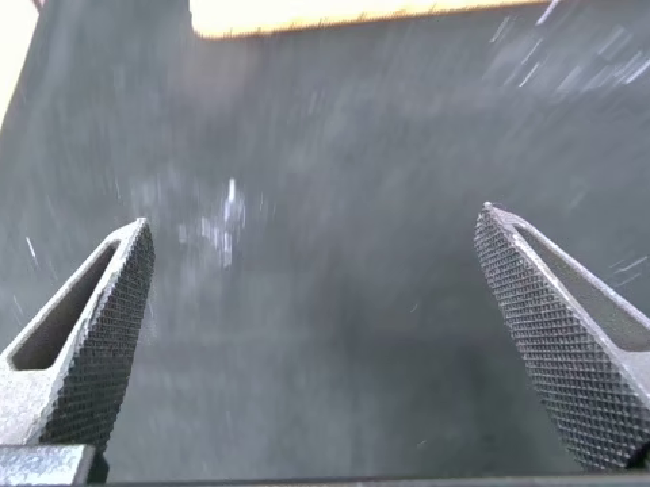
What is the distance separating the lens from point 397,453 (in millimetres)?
239

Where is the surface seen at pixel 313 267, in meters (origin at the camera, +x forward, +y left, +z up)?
(0.291, 0.008, -0.016)

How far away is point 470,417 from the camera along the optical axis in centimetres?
24.8

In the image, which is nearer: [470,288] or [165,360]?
[165,360]

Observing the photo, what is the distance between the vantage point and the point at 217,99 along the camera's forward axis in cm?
36.7

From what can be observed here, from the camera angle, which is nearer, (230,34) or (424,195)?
(424,195)

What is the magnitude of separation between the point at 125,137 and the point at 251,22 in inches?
6.41

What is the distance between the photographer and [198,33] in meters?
0.410

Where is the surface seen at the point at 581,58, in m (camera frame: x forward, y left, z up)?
(0.375, -0.206, 0.150)

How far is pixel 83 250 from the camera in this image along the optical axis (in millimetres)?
299

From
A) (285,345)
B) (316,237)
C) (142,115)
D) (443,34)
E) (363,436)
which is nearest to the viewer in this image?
(363,436)

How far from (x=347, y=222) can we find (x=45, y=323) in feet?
0.780

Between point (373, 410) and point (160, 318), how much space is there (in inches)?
5.62

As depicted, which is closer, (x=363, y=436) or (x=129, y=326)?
(x=129, y=326)

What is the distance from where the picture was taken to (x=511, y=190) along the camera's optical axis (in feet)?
1.040

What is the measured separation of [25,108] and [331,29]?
11.41 inches

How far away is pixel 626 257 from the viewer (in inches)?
11.48

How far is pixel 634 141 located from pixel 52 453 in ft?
1.285

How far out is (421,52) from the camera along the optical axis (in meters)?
0.387

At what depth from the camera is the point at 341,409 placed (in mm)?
250

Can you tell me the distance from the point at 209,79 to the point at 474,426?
33.4 centimetres

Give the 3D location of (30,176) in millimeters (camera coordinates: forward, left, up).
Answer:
(331, 240, 55)

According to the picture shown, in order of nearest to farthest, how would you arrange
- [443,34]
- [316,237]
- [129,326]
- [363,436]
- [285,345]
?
[129,326], [363,436], [285,345], [316,237], [443,34]
